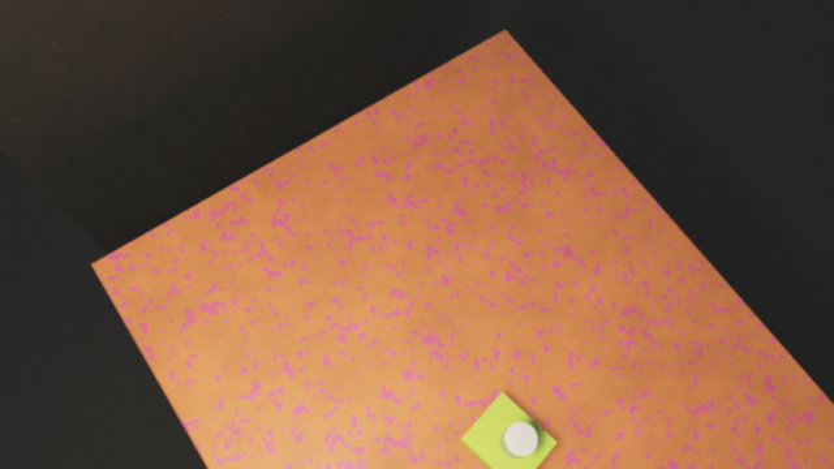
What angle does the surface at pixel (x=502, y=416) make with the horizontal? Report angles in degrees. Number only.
0
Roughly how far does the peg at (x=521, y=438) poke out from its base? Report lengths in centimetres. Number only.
3.0
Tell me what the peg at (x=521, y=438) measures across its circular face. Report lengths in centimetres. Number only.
3.0
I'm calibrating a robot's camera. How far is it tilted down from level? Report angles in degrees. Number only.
68
